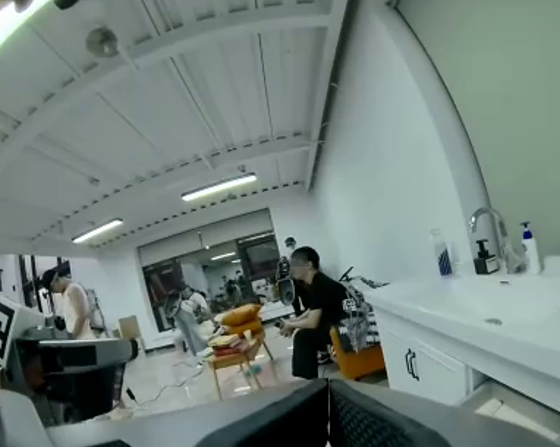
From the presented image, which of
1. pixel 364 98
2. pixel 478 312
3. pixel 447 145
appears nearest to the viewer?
pixel 478 312

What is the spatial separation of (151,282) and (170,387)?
2.27 m

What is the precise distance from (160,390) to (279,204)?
3334 mm

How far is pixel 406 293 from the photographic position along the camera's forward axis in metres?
0.71

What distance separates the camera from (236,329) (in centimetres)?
211.8

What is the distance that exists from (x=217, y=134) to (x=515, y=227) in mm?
3096

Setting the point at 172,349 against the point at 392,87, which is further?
the point at 172,349

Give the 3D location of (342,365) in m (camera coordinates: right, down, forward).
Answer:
(0.388, 0.950, 1.245)

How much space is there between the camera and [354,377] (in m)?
1.20

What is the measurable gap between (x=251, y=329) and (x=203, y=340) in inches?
77.63

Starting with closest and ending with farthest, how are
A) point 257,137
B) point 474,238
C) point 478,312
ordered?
1. point 478,312
2. point 474,238
3. point 257,137

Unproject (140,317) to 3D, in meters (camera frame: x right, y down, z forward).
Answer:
(-2.871, 1.700, 3.988)

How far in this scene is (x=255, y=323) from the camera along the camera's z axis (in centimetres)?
218.3

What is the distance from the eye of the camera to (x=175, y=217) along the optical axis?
165.78 inches

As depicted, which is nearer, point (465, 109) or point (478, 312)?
point (478, 312)

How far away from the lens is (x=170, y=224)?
4197 millimetres

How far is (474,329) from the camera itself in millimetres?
280

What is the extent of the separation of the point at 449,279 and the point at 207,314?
393.4 cm

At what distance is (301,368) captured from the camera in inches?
56.17

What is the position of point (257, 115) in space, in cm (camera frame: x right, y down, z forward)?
(-30.4, -131.2, 270.5)

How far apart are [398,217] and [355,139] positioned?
0.94 metres

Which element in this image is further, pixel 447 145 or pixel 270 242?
pixel 270 242

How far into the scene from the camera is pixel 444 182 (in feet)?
3.00
